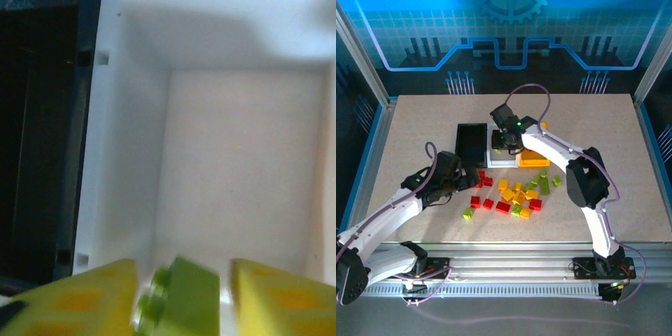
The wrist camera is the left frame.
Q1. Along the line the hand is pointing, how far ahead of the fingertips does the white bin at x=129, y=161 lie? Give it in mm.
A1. about 62 mm

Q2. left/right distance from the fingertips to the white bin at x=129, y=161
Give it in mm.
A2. 27 mm left

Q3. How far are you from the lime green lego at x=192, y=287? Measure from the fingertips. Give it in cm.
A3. about 0.6 cm

